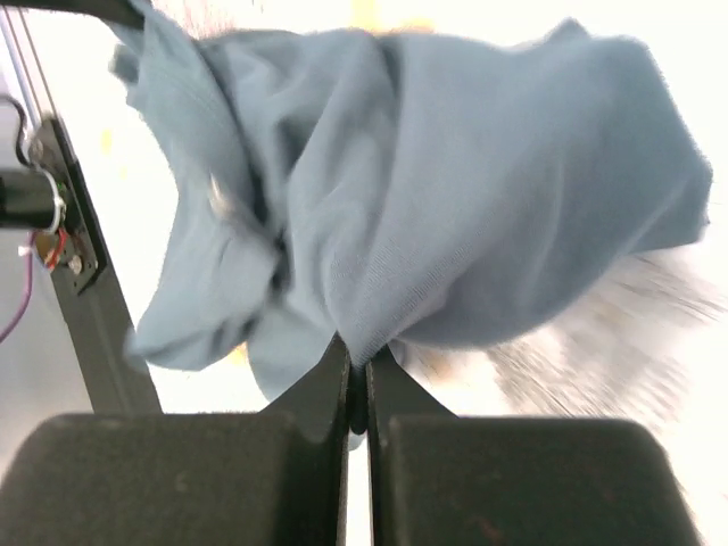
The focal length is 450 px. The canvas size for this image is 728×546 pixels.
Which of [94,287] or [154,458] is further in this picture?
[94,287]

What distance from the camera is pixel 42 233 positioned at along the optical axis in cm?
48.5

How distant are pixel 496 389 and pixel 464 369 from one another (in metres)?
0.020

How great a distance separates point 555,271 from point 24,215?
499 mm

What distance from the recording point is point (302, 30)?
0.973 feet

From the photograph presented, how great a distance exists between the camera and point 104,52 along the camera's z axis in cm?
43.3

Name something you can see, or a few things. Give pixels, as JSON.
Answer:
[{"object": "blue t-shirt", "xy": [455, 193]}]

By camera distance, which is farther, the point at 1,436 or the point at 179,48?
the point at 1,436

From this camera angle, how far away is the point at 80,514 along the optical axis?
0.030 metres

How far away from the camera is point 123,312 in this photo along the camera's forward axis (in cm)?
43.3

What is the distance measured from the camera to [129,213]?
420 millimetres

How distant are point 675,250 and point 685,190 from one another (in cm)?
4.4

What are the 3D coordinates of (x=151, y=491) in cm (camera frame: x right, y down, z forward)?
(-1.5, 1.5, 3.0)

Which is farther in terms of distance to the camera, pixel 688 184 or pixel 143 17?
pixel 143 17

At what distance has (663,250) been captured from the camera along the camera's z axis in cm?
19.3

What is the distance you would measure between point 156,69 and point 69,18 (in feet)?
1.155

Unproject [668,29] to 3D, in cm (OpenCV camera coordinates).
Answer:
(13.0, -10.6, 18.9)

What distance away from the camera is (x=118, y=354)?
44.1 centimetres
